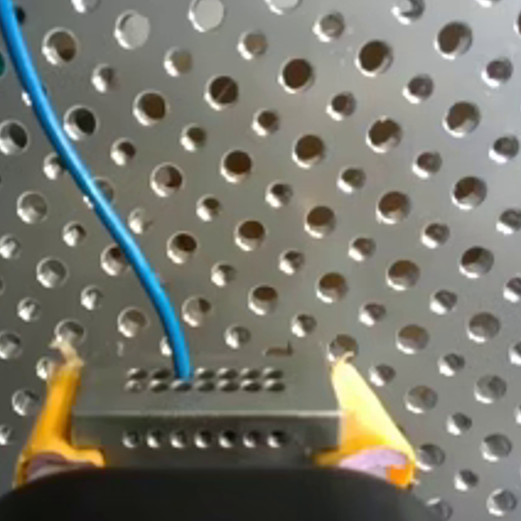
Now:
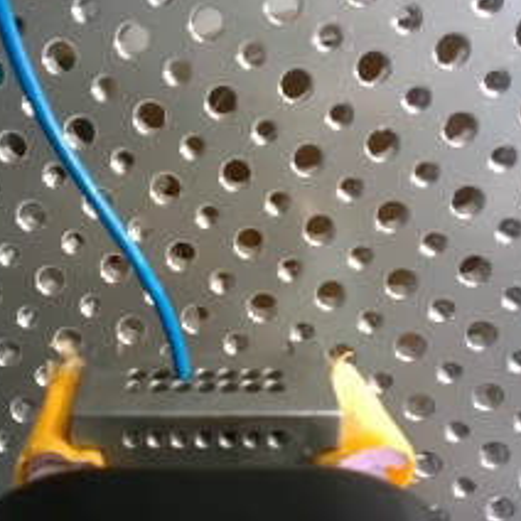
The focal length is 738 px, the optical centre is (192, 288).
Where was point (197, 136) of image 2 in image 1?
[198, 127]
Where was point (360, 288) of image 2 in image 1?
[361, 280]
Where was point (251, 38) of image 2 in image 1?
[252, 27]
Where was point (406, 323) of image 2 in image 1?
[408, 314]
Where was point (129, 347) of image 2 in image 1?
[129, 342]
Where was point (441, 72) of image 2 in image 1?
[443, 61]
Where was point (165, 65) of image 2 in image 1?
[166, 55]
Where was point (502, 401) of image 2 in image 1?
[504, 393]
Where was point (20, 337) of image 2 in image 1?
[22, 330]
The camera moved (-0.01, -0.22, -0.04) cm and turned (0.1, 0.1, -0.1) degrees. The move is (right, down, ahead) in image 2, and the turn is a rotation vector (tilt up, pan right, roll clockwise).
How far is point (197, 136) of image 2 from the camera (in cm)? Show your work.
In image 1: (198, 127)
Lens distortion: small
Corrected for the turn = (198, 127) rotated by (-0.1, -0.1, 0.1) degrees = (197, 128)
Parallax in y = 128 - 136 = -8 px, too small to triangulate
Estimated depth ~ 20.3 cm
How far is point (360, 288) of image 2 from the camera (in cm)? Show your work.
In image 1: (361, 280)
Lens distortion: small
Corrected for the turn = (361, 280) rotated by (-0.1, -0.1, 0.1) degrees = (360, 282)
Parallax in y = 282 - 288 = -6 px, too small to triangulate
Estimated depth ~ 21.5 cm
